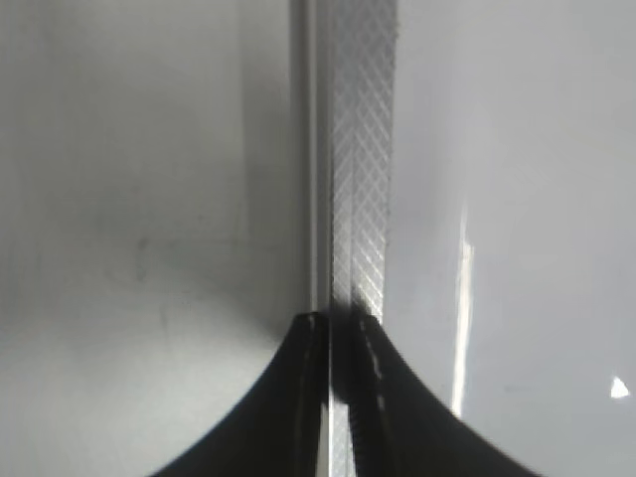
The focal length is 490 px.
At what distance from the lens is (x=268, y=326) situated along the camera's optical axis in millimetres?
132

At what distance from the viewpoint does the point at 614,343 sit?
0.564 feet

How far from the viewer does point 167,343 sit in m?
0.124

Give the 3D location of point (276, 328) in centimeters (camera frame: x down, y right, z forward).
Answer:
(2.9, -1.1, 13.2)

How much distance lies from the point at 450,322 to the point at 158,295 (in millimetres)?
83

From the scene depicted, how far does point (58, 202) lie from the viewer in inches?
4.21

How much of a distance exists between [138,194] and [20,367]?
0.048 meters

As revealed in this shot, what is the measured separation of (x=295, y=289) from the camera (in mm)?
126

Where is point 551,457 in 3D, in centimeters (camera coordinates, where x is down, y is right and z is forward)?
(8.7, 8.6, 18.1)

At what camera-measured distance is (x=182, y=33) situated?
0.106 meters

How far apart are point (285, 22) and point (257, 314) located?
0.238 feet

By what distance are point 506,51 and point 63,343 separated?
0.424ft

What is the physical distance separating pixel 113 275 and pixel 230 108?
0.047 m

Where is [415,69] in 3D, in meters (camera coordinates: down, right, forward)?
(-0.037, 0.023, 0.118)

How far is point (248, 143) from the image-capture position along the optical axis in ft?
0.371

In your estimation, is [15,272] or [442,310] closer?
[15,272]

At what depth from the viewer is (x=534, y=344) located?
0.159 metres

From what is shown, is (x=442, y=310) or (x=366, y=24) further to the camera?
(x=442, y=310)

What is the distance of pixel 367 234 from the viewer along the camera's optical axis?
115 millimetres

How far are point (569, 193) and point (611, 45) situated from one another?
42 millimetres

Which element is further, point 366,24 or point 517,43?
point 517,43
